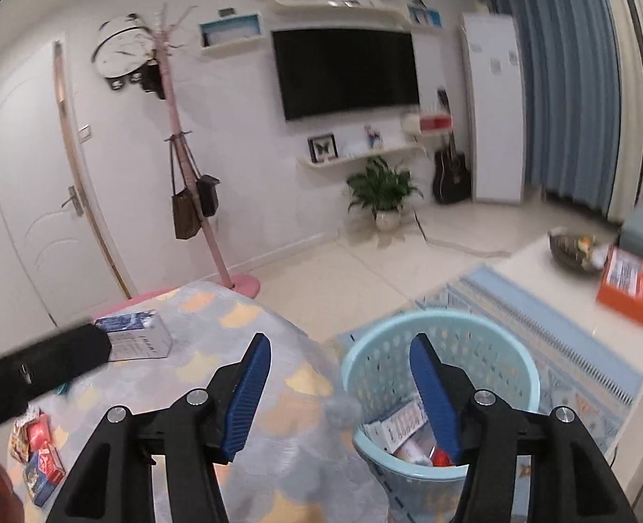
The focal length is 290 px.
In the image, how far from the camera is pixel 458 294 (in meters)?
0.81

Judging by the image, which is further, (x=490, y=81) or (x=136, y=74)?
(x=490, y=81)

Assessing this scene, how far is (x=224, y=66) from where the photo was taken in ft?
4.48

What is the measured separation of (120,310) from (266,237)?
1.51 metres

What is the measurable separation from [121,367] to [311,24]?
2.00 m

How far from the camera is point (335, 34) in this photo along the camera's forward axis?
4.750 feet

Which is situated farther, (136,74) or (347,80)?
(347,80)

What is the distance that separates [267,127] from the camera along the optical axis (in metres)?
1.63

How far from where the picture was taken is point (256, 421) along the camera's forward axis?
23.7 cm

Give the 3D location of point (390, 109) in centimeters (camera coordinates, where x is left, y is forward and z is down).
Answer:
(-48.7, 189.8, -112.4)

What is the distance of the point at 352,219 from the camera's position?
7.003 ft

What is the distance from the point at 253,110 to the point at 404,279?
4.393 feet

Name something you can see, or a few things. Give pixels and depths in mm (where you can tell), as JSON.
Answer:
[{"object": "dark bowl", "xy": [572, 247], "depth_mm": 768}, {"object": "blue-and-white box", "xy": [135, 334], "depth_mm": 305}, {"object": "orange box", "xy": [624, 285]}, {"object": "white coffee table", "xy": [556, 294], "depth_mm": 687}, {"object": "pink coat stand", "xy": [214, 251], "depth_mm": 1611}, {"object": "basket", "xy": [499, 356], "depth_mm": 357}]

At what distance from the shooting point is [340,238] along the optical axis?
2106 millimetres

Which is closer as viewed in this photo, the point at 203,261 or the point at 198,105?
the point at 198,105

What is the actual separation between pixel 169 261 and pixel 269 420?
1.74 metres

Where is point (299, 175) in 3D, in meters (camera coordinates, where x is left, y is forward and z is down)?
(0.151, 1.843, -0.557)

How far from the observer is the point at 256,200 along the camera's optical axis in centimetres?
179.4
